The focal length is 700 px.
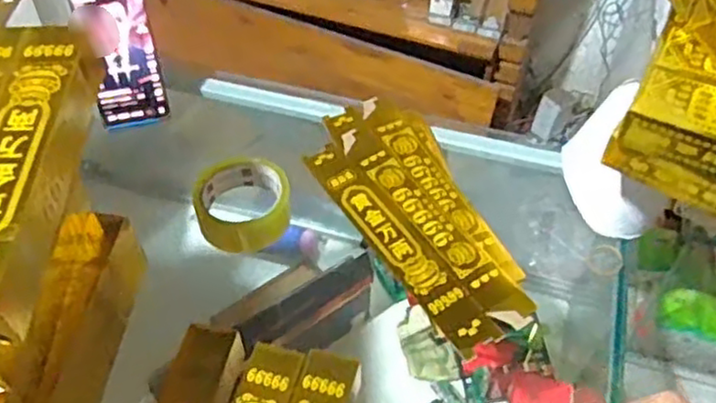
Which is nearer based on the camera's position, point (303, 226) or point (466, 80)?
point (303, 226)

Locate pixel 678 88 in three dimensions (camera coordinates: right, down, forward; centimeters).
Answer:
(24.5, -8.6, 53.3)

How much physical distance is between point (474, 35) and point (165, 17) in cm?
78.2

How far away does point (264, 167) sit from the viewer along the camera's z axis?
2.312 feet

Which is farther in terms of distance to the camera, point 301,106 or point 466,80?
point 466,80

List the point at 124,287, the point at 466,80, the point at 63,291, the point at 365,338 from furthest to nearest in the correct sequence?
the point at 466,80, the point at 365,338, the point at 124,287, the point at 63,291

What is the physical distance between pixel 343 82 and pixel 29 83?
1.28 metres

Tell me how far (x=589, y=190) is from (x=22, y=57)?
0.52 metres

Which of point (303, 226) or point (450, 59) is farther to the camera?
point (450, 59)

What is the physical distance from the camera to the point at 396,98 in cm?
167.8

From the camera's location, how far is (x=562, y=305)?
89.8 cm

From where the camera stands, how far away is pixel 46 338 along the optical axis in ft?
1.69

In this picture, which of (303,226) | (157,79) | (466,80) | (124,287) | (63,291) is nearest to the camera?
(63,291)

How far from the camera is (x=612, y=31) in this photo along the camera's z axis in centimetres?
170.1

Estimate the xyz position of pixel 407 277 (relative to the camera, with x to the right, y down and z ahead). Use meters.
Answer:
(0.045, 0.068, 0.628)

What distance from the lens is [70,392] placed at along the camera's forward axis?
553 mm

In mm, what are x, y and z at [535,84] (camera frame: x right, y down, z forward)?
(480, -317, 1894)

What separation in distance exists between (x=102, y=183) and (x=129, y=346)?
0.766 ft

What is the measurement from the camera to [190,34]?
1.76 m

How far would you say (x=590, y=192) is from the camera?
700 mm

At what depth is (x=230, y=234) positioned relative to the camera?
0.69 m

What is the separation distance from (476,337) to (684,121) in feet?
0.77

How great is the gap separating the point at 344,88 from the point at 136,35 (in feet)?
3.30
